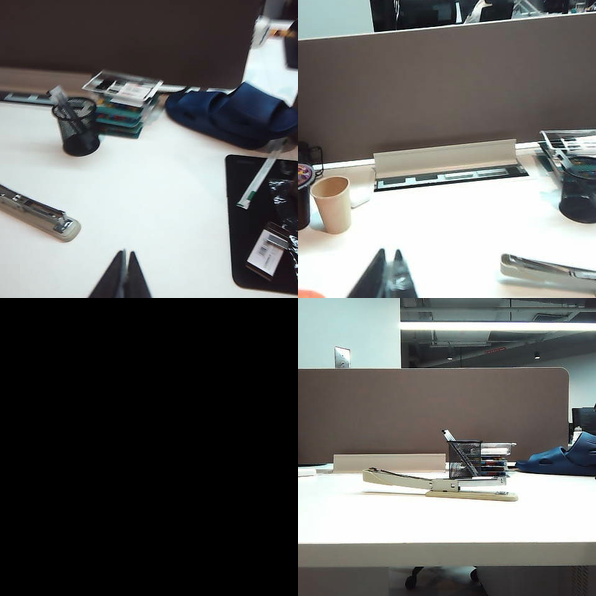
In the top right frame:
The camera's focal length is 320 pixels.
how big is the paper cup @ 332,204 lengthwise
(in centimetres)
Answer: Approx. 10.9 cm
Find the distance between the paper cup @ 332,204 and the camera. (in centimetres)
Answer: Approx. 59.0 cm
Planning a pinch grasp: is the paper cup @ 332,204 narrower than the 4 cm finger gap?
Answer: No
